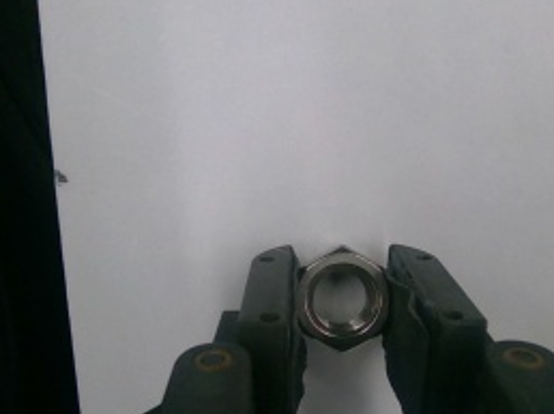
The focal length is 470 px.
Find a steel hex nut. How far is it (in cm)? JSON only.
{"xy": [342, 335], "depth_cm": 8.5}
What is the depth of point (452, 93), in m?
0.110
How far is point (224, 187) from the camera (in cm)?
11.1
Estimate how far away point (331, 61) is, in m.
0.111
